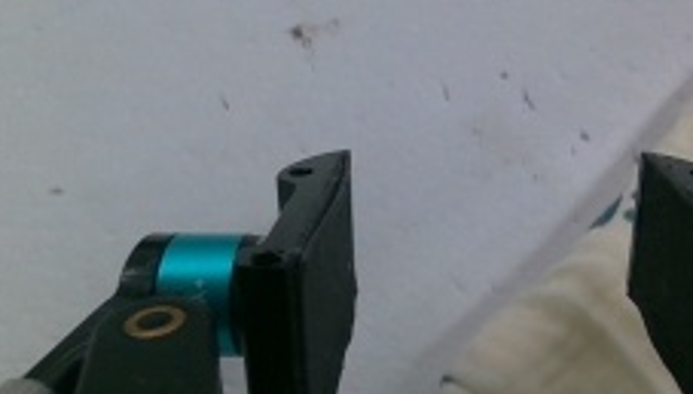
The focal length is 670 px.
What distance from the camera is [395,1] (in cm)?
17.5

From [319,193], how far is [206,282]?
1.8 centimetres

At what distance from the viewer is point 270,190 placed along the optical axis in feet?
0.47

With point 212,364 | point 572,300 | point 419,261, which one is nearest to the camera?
point 212,364

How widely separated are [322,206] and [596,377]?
56 millimetres

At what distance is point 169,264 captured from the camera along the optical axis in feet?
0.27

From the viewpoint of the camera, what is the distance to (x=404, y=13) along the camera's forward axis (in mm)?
173

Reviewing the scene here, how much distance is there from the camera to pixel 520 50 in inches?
6.67

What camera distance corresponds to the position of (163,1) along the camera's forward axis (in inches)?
6.65

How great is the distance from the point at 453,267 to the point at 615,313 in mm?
37

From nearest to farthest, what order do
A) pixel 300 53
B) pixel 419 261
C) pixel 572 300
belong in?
pixel 572 300 → pixel 419 261 → pixel 300 53

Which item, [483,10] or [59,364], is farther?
[483,10]

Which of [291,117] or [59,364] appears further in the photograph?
[291,117]

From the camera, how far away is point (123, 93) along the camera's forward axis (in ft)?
0.51

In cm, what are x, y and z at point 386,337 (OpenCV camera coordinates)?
(0.8, 2.7, 13.1)

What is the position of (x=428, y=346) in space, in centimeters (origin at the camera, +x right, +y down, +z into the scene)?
(1.6, 2.9, 13.0)

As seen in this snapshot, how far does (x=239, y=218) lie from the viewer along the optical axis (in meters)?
0.14

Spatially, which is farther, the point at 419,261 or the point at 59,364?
the point at 419,261

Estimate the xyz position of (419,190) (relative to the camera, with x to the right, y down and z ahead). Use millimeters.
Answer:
(17, -1, 147)

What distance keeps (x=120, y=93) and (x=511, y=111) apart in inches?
3.57

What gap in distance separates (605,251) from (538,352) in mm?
24

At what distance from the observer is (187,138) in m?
0.15
